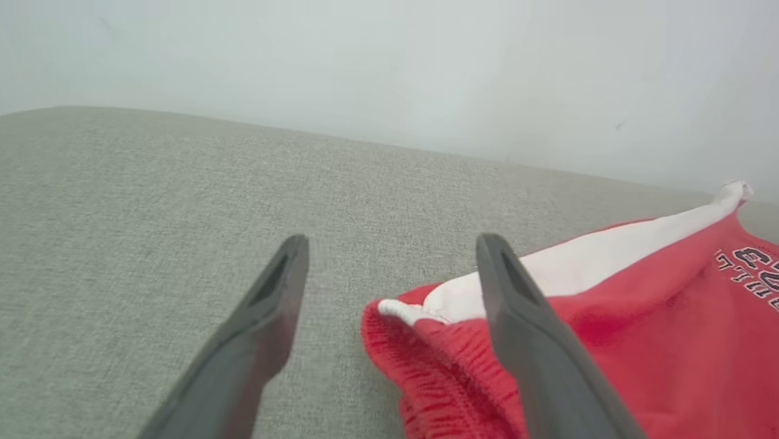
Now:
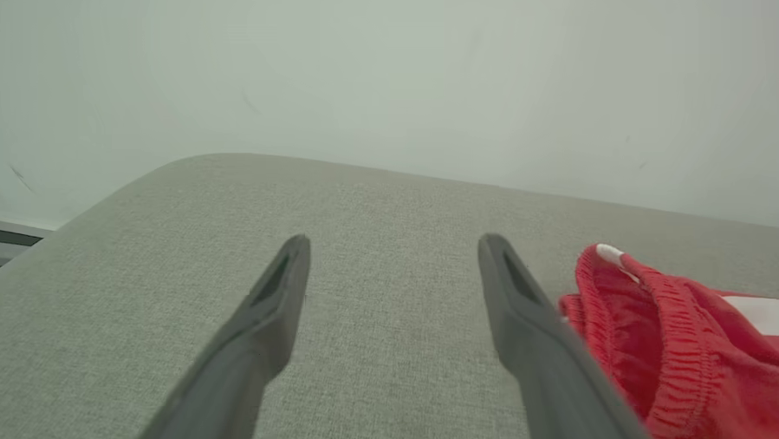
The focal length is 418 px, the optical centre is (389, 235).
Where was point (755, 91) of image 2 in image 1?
[755, 47]
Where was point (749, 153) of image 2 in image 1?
[736, 120]
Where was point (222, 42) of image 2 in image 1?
out of view
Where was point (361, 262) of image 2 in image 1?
hidden
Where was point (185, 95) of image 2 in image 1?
[17, 19]
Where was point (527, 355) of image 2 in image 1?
on the gripper
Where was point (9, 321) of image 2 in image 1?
out of view
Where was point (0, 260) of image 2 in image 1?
out of view
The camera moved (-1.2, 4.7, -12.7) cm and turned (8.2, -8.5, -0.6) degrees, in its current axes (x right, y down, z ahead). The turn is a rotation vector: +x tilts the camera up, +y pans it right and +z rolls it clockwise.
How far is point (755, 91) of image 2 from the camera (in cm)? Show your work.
Match in image 1: (755, 47)
Lens distortion: too large to triangulate
Depth ≈ 52.7 cm
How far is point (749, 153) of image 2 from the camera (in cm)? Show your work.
Match in image 1: (736, 120)
Lens distortion: too large to triangulate
Depth ≈ 56.5 cm
